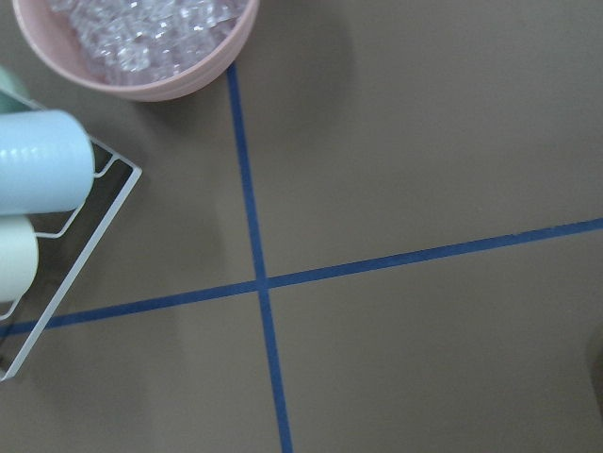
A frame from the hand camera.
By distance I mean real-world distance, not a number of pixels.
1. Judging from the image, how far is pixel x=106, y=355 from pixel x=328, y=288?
Close to 217 millimeters.
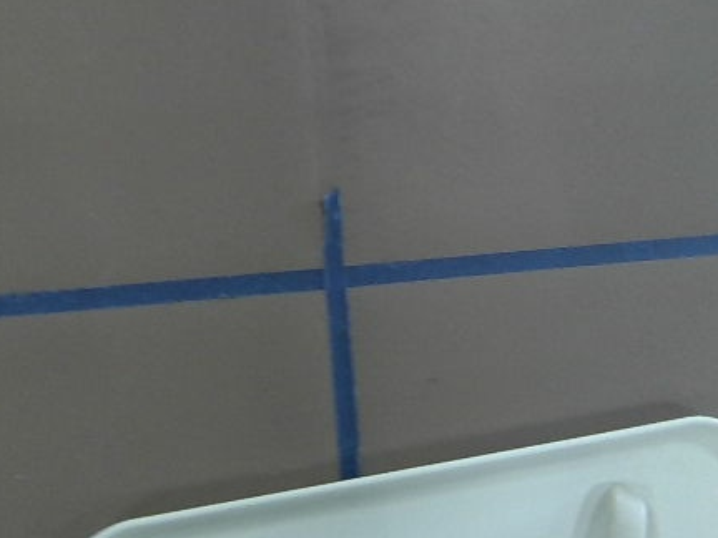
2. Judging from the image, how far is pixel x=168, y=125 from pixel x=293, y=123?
Close to 57 millimeters.
